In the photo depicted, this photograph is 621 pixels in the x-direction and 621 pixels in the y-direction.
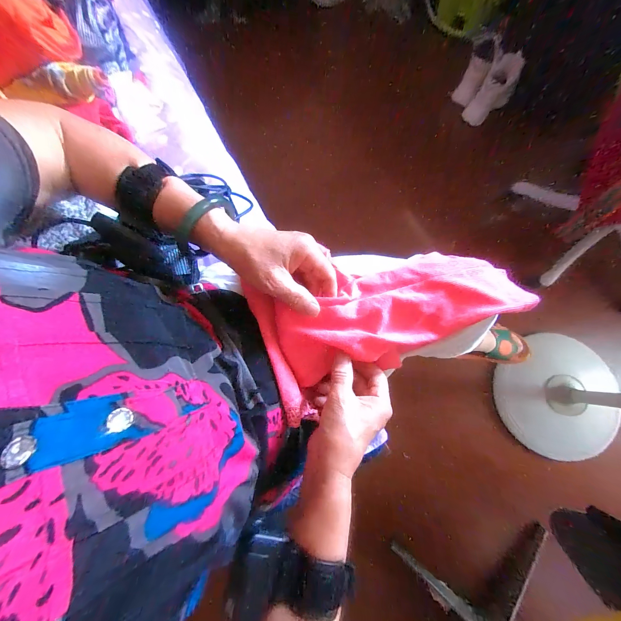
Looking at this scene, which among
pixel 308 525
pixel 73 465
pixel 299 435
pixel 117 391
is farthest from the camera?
pixel 299 435

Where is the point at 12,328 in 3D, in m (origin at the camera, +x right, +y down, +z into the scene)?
(-0.145, 0.009, 0.132)

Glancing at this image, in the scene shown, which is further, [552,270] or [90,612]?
[552,270]

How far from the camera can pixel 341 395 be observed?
0.867 ft

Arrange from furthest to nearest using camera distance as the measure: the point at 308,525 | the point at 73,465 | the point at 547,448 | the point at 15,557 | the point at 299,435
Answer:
the point at 547,448 > the point at 299,435 > the point at 308,525 > the point at 73,465 > the point at 15,557

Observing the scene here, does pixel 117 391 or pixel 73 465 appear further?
pixel 117 391

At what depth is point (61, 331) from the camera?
149 millimetres

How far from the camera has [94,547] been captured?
12.4 centimetres

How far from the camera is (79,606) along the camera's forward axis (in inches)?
4.54

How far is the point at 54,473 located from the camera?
0.120 m

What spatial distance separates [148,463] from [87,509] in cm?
3.0

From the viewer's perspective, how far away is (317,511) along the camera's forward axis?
8.74 inches

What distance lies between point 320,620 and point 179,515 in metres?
0.145

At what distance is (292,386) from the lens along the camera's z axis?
290mm

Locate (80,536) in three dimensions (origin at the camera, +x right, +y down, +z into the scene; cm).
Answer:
(-10.2, 10.0, 12.0)

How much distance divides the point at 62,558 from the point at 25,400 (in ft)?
0.224

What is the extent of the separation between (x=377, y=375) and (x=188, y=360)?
7.69 inches

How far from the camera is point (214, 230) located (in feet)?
0.800

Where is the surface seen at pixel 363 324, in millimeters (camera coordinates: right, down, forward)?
(57, 15, 288)

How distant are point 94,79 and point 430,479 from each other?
117.1 centimetres

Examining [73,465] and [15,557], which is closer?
[15,557]

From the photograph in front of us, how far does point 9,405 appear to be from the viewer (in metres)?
0.117

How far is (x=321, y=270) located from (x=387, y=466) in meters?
0.833
